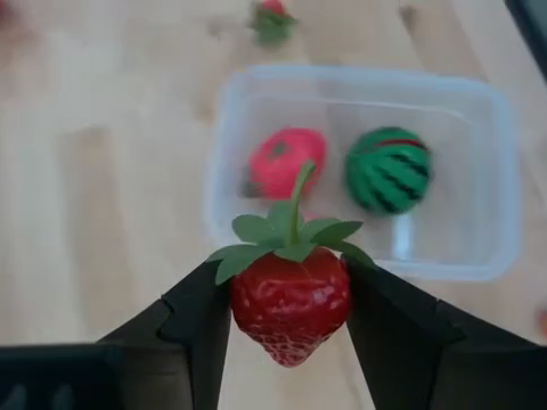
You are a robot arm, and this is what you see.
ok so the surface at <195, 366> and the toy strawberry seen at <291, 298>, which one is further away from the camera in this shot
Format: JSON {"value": "toy strawberry seen at <291, 298>"}
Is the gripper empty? No, the gripper is holding a red strawberry with green leaves.
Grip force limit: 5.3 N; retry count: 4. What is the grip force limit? The grip force limit is 5.3 N.
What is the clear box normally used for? It is normally used for storing food or small items.
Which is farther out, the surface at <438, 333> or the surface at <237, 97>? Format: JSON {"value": "surface at <237, 97>"}
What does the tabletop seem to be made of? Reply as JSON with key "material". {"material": "wood"}
